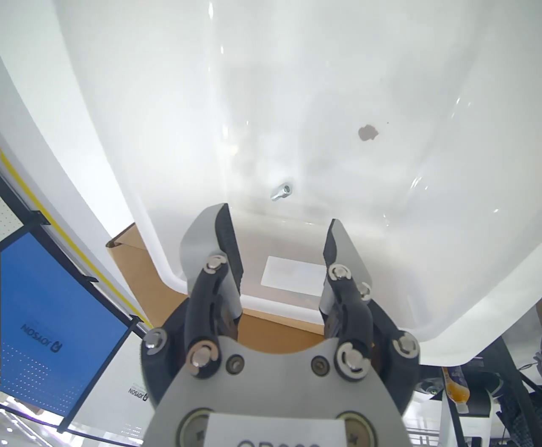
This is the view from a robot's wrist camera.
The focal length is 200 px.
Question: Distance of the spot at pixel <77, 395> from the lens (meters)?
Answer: The spot at pixel <77, 395> is at a depth of 0.932 meters.

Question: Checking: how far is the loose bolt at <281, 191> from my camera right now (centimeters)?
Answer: In this image, the depth of the loose bolt at <281, 191> is roughly 19.3 centimeters.

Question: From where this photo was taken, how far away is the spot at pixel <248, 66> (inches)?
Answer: Along the camera's viewing axis, the spot at pixel <248, 66> is 5.3 inches out.

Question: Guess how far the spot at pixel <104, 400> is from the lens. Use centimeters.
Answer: In this image, the depth of the spot at pixel <104, 400> is roughly 109.1 centimeters.

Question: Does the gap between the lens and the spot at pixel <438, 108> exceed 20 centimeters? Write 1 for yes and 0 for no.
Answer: 0

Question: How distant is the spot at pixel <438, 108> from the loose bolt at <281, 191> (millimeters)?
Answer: The distance from the loose bolt at <281, 191> to the spot at pixel <438, 108> is 129 millimeters.

